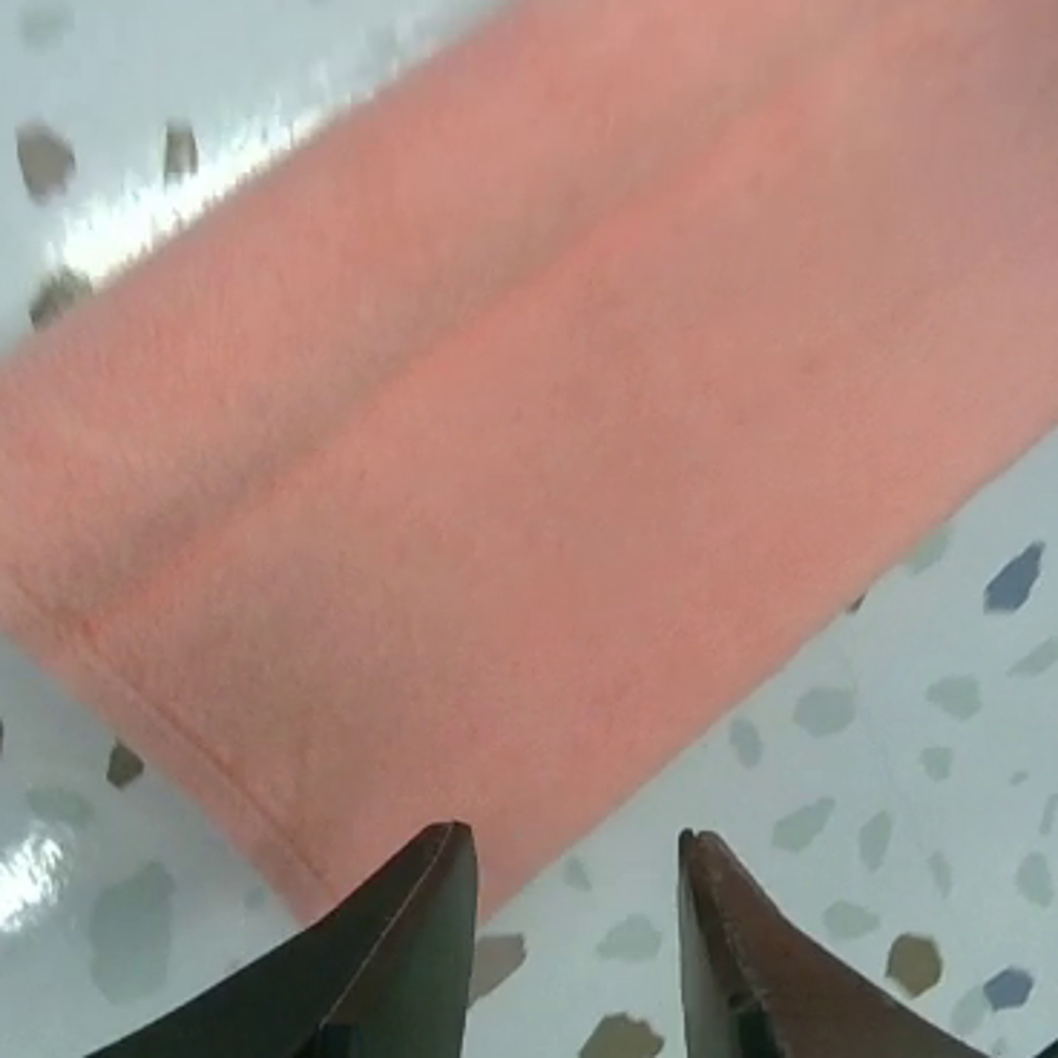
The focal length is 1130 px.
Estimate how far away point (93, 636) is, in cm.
16.8
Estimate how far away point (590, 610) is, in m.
0.207
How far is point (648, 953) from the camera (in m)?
0.249
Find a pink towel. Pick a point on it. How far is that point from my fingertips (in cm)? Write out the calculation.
Where the fingertips would meet: at (571, 850), depth: about 14.8 cm
Pink towel: at (421, 495), depth: about 18.9 cm
Ahead = object depth - fingertip depth = 18.9 - 14.8 = 4.1 cm
Right of the fingertips: about -2.8 cm
Down from the fingertips: about -5.3 cm
Distance = sqrt(ahead^2 + right^2 + down^2) = sqrt(4.1^2 + (-2.8)^2 + (-5.3)^2) = 7.3 cm
